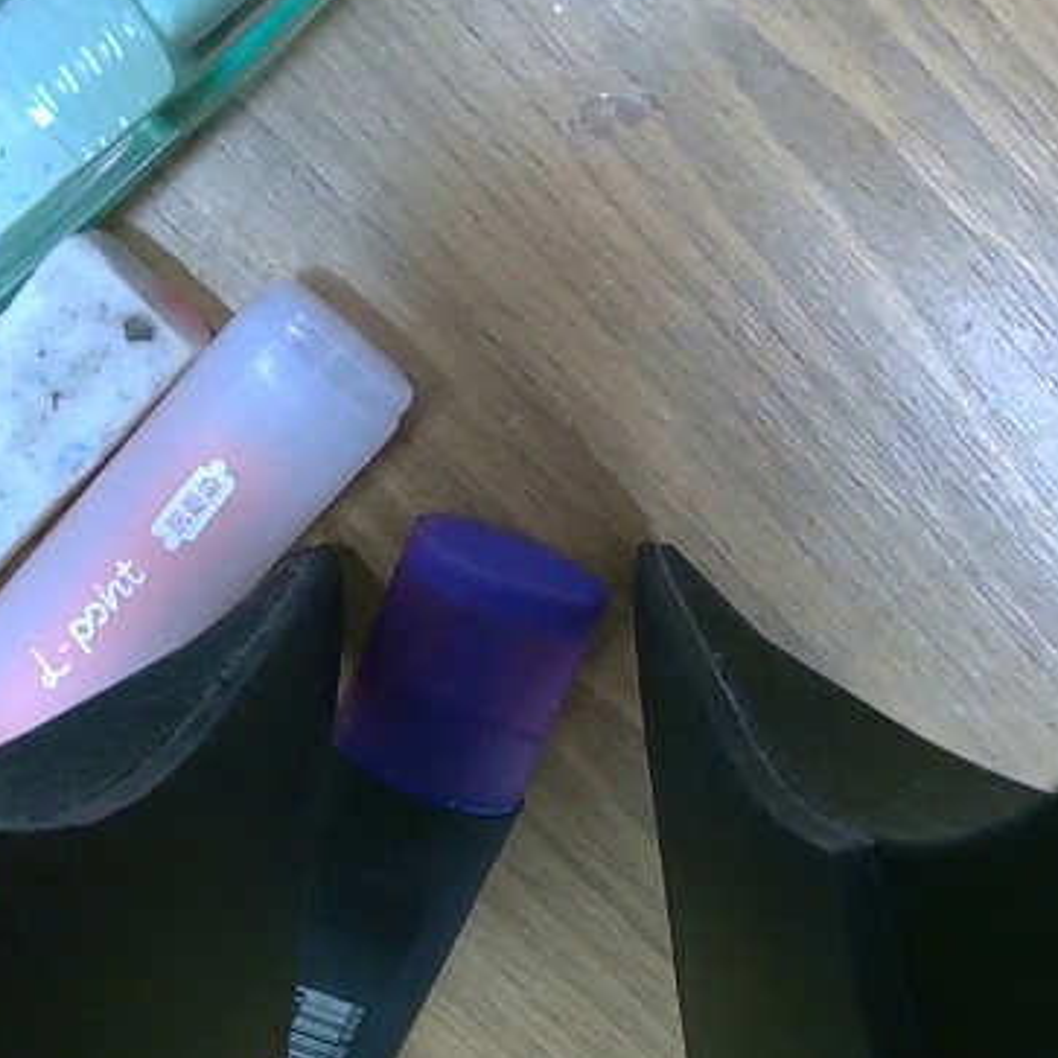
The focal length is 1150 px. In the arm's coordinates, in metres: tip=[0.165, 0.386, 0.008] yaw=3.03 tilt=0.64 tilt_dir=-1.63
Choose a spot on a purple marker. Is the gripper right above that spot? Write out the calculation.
Purple marker: pixel (488, 616)
Spot straight below the gripper: (485, 577)
Gap right in the picture ≈ 0.001 m
Gap up in the picture ≈ -0.001 m
Picture right, in the arm's axes = (cos(yaw), sin(yaw)) = (cos(3.03), sin(3.03)) = (-0.994, 0.111)
Picture up, in the arm's axes = (-sin(yaw), cos(yaw)) = (-0.111, -0.994)
Move = gap right × picture right + gap up × picture up = 0.001 × (-0.994, 0.111) + (-0.001) × (-0.111, -0.994) = (-0.001, 0.001) m
New position = tip + move = (0.165, 0.386) + (-0.001, 0.001) = (0.164, 0.387) m
Distance to move = √((-0.001)² + 0.001²) = 0.001 m
Lined up (within 0.02 m)? 0.001 < 0.02, so yes
